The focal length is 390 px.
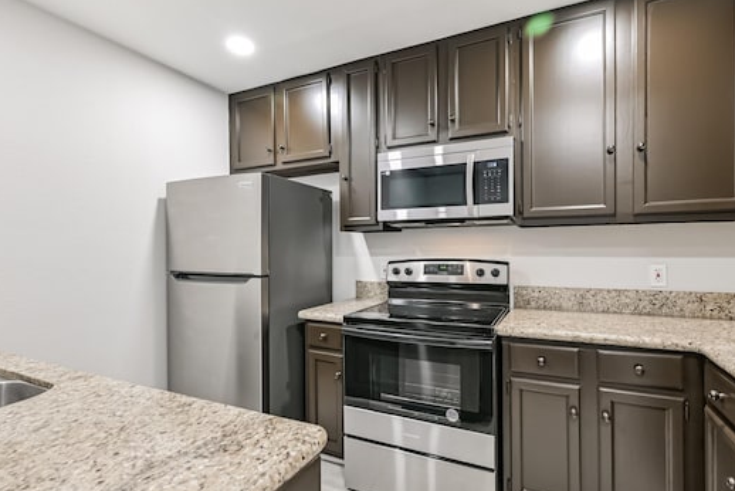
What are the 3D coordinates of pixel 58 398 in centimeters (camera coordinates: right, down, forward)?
(-72, 36, 93)

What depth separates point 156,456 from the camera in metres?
0.65

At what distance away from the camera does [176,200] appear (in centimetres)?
240

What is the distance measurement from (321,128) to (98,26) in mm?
1277

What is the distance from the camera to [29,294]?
6.21 feet

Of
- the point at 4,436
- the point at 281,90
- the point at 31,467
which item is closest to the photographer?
the point at 31,467

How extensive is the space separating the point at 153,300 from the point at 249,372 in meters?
0.81

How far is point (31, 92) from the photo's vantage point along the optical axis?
6.25 ft

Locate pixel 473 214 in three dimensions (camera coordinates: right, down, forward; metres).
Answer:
(0.56, -0.16, 2.04)

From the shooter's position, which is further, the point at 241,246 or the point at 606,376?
the point at 241,246

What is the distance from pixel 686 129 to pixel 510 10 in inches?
39.3

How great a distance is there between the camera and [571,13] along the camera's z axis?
1.87 meters

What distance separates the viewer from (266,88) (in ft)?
9.21

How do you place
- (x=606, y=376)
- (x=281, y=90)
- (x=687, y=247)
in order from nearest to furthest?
(x=606, y=376) → (x=687, y=247) → (x=281, y=90)

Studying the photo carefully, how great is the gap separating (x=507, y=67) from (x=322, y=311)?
5.48ft

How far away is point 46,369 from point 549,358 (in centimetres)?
180

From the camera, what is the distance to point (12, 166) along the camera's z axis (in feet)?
6.03

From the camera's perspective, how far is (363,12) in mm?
1945

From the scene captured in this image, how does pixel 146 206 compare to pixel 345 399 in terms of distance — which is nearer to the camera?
pixel 345 399

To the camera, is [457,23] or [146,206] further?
[146,206]

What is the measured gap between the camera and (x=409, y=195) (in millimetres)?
2231

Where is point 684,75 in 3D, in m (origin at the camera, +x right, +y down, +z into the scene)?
(1.42, -0.76, 1.68)

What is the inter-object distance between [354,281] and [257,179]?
101cm
